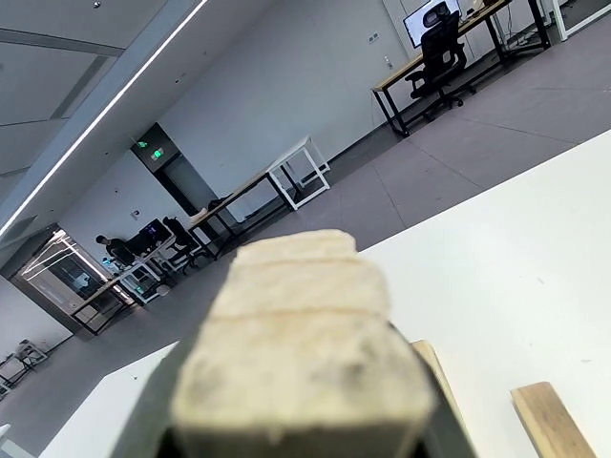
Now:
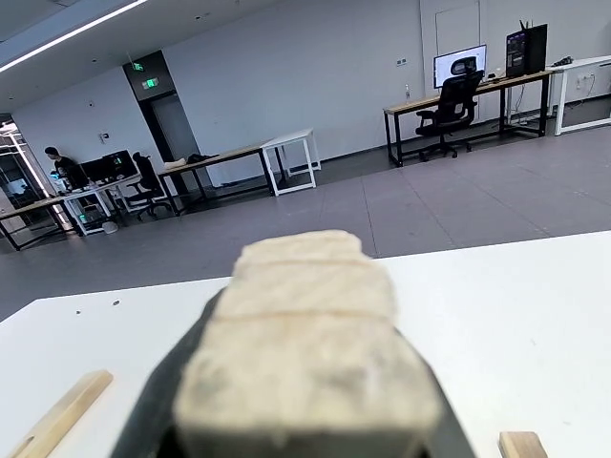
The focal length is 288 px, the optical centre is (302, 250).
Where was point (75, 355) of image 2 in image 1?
hidden
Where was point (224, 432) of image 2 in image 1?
on the gripper
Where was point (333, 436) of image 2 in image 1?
on the gripper
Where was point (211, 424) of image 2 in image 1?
on the gripper
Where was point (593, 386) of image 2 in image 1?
out of view
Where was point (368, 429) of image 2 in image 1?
on the gripper
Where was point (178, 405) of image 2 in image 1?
on the gripper
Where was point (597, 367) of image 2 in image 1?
out of view
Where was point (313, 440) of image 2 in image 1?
on the gripper
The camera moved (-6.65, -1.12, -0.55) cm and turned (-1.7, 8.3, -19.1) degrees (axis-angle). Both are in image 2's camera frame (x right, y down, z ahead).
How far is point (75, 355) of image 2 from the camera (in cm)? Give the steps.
Match in image 1: hidden, so can't triangulate
Depth by eye ≈ 43.7 cm
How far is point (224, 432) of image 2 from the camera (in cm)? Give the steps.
Match in image 1: it moves with the camera, so can't triangulate
Depth by eye ≈ 5.4 cm
